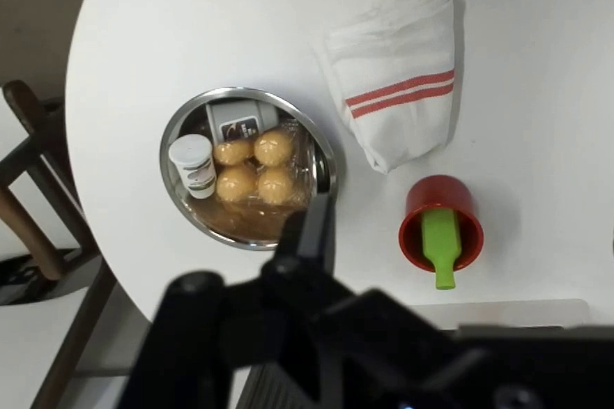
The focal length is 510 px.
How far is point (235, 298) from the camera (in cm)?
10.8
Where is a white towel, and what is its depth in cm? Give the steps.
Location: (403, 53)
Edge pixels: (330, 91), (455, 41)
Apparent span = sqrt((455 - 330)^2 + (91 - 41)^2) = 135 px
True span ≈ 14.2 cm
Depth = focal length * true span / apparent span = 510 * 14.2 / 135 = 53.6 cm
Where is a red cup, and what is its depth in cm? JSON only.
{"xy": [417, 193], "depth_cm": 57.9}
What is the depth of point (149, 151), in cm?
63.3
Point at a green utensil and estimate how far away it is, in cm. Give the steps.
Location: (441, 238)
Edge pixels: (440, 209), (444, 289)
Apparent span = sqrt((444 - 440)^2 + (289 - 209)^2) = 80 px
True span ≈ 8.7 cm
Depth = focal length * true span / apparent span = 510 * 8.7 / 80 = 55.5 cm
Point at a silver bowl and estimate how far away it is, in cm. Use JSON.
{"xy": [236, 93], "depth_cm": 52.2}
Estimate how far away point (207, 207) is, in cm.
59.9
